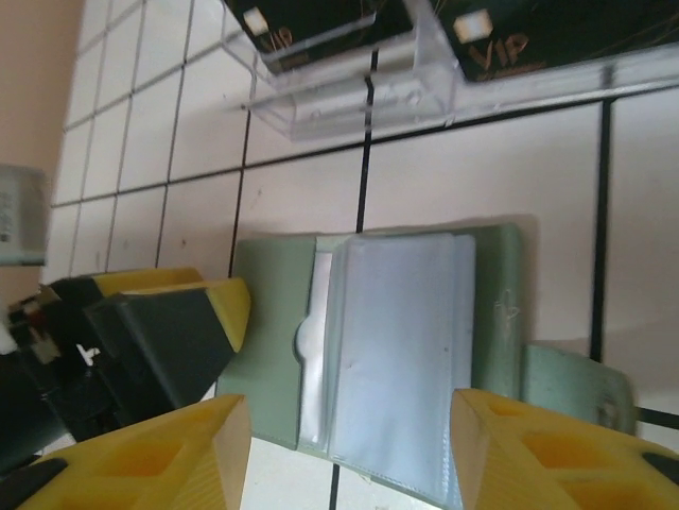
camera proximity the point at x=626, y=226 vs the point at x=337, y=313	The point at x=626, y=226.
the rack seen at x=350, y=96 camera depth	21.4 centimeters.
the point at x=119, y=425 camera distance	17.6 centimeters.
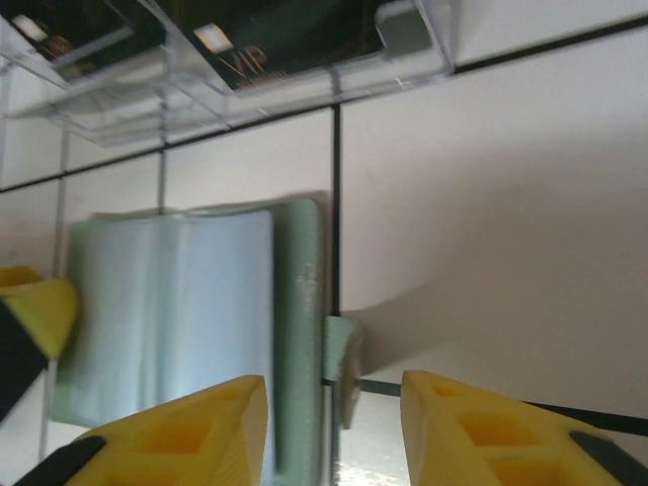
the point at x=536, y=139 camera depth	11.1 centimeters.
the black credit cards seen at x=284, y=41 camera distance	13.7 centimeters.
